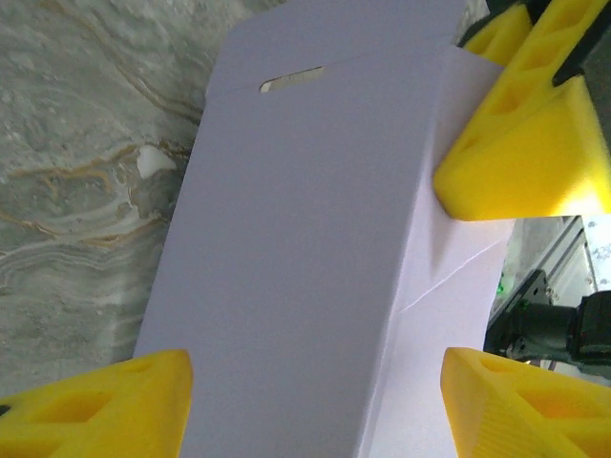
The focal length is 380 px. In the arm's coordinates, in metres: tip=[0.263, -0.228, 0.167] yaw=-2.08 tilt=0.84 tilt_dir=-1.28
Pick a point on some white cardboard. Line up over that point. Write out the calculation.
White cardboard: pixel (317, 286)
Going straight down, the gripper lands at: (223, 339)
Error right in the image ≈ 0.013 m
Error up in the image ≈ 0.020 m
Image right, in the arm's axes = (cos(yaw), sin(yaw)) = (cos(-2.08), sin(-2.08)) = (-0.487, -0.873)
Image up, in the arm's axes = (-sin(yaw), cos(yaw)) = (0.873, -0.487)
Move = error right × image right + error up × image up = 0.013 × (-0.487, -0.873) + 0.020 × (0.873, -0.487) = (0.011, -0.021) m
New position = tip + move = (0.263, -0.228) + (0.011, -0.021) = (0.274, -0.249) m
Distance to move = √(0.011² + (-0.021)²) = 0.024 m
Already lined up (within 0.02 m)? 0.024 ≥ 0.02, so no
